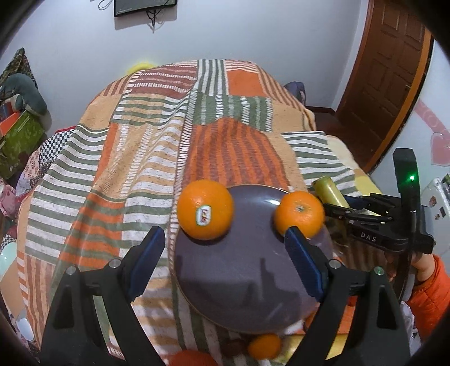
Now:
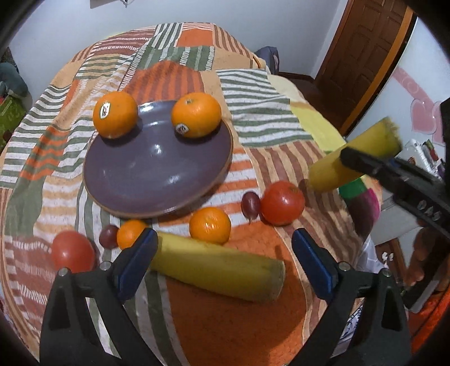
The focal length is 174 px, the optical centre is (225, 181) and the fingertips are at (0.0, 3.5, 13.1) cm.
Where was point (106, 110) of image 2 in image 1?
[205, 216]
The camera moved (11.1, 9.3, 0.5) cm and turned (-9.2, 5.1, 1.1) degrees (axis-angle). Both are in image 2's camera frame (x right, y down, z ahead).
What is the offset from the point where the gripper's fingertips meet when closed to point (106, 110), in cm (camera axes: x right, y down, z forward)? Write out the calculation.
Same point in image 1: (205, 216)
Lens distortion: too large to triangulate
Depth by eye ≈ 16.1 cm
Right of the camera ≈ -14.6 cm
Down from the camera ≈ -8.6 cm
From the fingertips = (right, down, depth) - fingertips = (-14.6, -8.6, 16.1) - (0.0, 3.5, 13.1) = (-14.6, -12.1, 3.0) cm
Between the fingers? no
